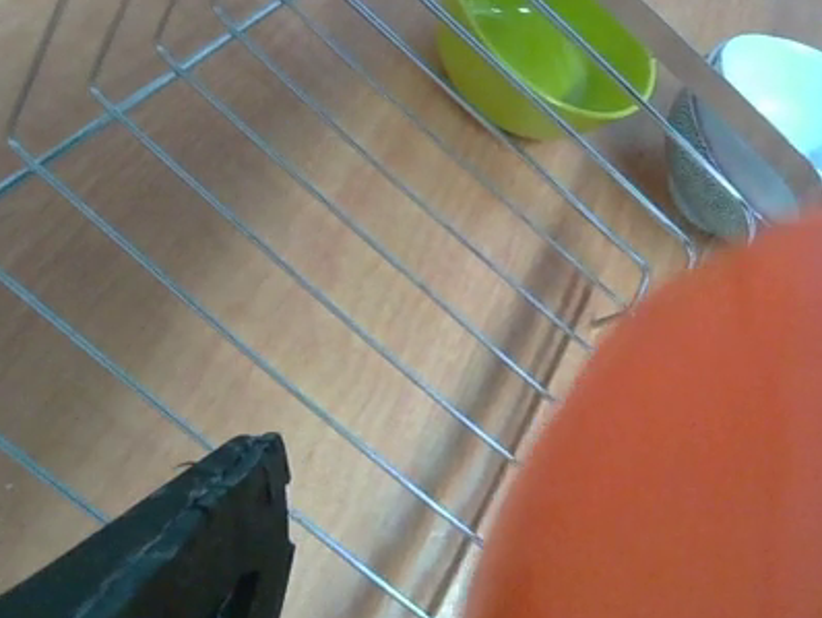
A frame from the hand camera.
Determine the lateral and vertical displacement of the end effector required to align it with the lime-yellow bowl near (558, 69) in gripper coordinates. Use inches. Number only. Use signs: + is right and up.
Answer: (0.4, -2.1)
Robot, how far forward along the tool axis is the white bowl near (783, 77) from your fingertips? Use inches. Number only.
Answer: 14.5
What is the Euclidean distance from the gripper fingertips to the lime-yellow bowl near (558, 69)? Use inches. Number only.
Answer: 13.6
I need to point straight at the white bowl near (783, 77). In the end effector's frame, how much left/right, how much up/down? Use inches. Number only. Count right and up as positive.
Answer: (5.4, -2.6)
